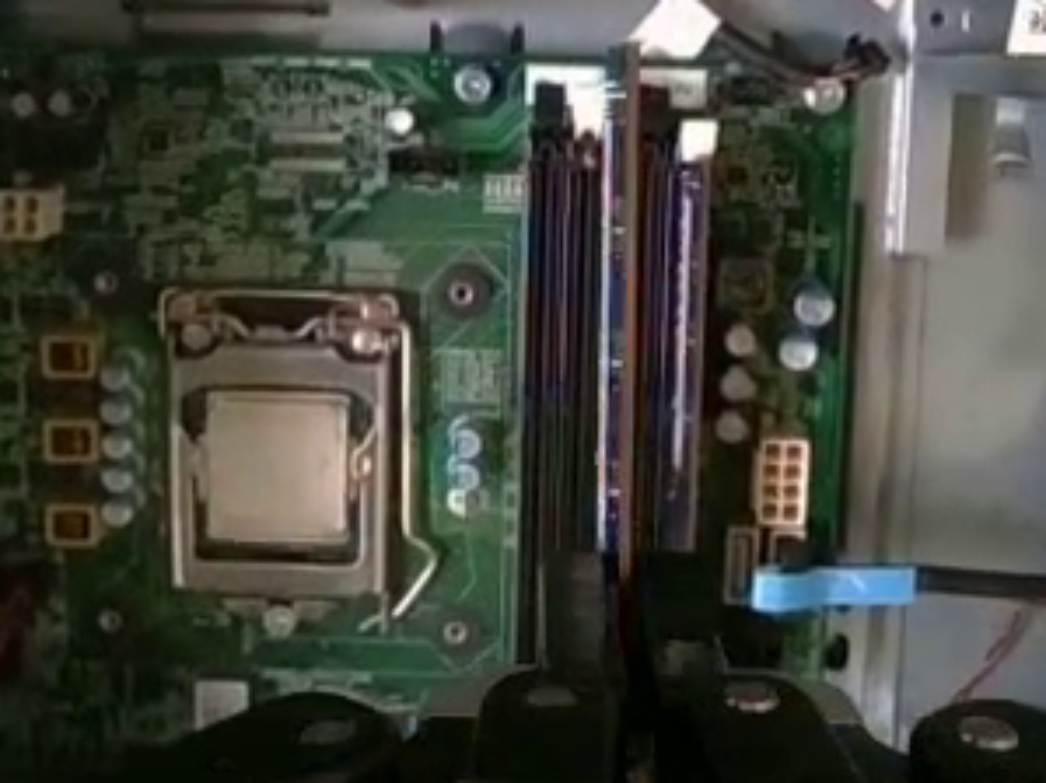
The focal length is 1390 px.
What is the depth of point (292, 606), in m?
0.298
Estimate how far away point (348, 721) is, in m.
0.111
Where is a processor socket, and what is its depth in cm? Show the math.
Pixel: (292, 379)
Edges: (285, 291), (285, 599)
Size in the image = 599 - 291 = 308 px
True size: about 6.6 cm
Depth = focal length * true size / size in the image = 1390 * 6.6 / 308 = 29.8 cm
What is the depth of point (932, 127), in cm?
29.0
